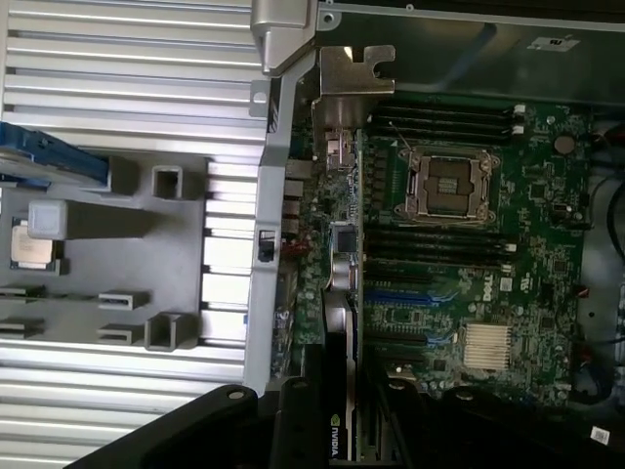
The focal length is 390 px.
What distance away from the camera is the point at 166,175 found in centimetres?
37.9

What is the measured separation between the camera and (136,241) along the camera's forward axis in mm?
407

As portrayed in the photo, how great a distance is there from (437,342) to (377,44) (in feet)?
0.923

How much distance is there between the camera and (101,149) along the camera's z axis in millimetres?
411

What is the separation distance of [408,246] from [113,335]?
31.2cm

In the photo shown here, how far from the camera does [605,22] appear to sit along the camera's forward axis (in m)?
0.239

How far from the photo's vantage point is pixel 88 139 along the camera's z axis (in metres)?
0.411

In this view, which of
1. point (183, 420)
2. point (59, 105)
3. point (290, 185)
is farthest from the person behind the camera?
point (59, 105)

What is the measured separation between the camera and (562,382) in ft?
1.268

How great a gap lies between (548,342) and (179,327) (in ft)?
1.216

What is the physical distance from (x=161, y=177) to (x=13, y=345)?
0.836 feet

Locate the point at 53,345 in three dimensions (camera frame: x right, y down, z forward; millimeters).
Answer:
(-283, 116, 415)

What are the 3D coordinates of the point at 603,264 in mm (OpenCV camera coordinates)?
(297, 26, 391)

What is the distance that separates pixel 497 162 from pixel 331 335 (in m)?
0.314

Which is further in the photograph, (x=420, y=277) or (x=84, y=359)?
(x=84, y=359)

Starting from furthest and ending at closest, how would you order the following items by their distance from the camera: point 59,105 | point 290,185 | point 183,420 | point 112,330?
point 59,105, point 112,330, point 290,185, point 183,420

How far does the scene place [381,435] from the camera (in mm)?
111

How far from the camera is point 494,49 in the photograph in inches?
11.38

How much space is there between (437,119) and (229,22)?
24.0 centimetres

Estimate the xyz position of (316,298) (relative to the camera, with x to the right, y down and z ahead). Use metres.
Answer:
(0.004, 0.060, 0.388)

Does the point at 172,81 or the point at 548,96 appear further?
the point at 172,81

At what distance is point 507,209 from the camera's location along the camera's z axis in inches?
15.17
